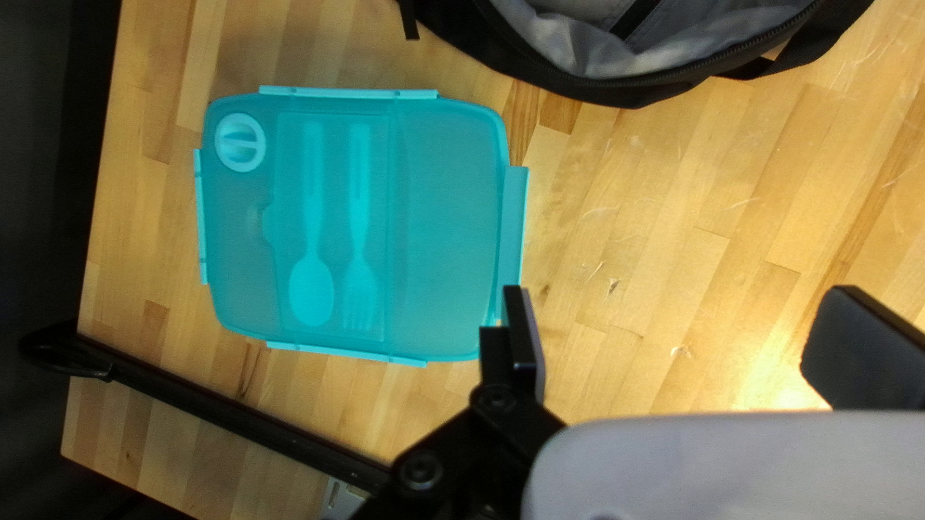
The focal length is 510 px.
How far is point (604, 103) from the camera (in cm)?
37.1
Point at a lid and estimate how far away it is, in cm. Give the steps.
Location: (361, 190)
Opposite edges: (355, 356), (362, 90)
Size in the image = sqrt((362 - 355)^2 + (356 - 90)^2) = 266 px
Actual size ≈ 17.9 cm
Depth = focal length * actual size / size in the image = 510 * 17.9 / 266 = 34.3 cm
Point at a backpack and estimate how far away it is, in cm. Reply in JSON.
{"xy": [614, 53], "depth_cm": 33.3}
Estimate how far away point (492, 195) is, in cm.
31.8
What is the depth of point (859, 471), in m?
0.071
